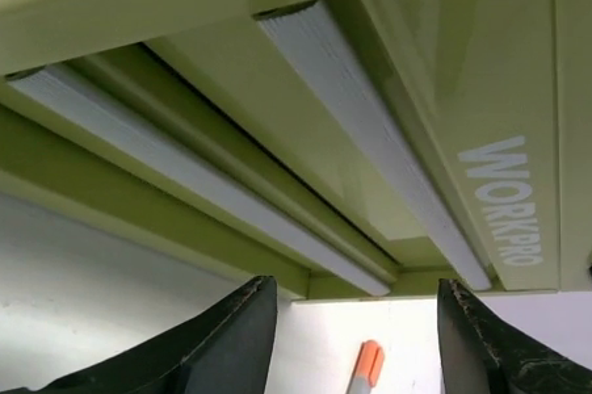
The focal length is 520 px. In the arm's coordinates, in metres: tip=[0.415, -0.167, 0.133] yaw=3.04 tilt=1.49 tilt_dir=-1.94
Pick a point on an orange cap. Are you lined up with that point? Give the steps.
Orange cap: pixel (370, 360)
Spot straight below the gripper: (41, 316)
Error right in the picture ≈ 0.322 m
Error up in the picture ≈ 0.035 m (as if seen from straight overhead; perspective puts the point's pixel below the landing spot)
Picture right, in the arm's axes = (cos(yaw), sin(yaw)) = (cos(3.04), sin(3.04)) = (-0.995, 0.101)
Picture up, in the arm's axes = (-sin(yaw), cos(yaw)) = (-0.101, -0.995)
Move = error right × picture right + error up × picture up = 0.322 × (-0.995, 0.101) + 0.035 × (-0.101, -0.995) = (-0.324, -0.002) m
New position = tip + move = (0.415, -0.167) + (-0.324, -0.002) = (0.091, -0.169) m
Length of the move = √((-0.324)² + (-0.002)²) = 0.324 m
Lined up (within 0.02 m)? 0.324 ≥ 0.02, so no
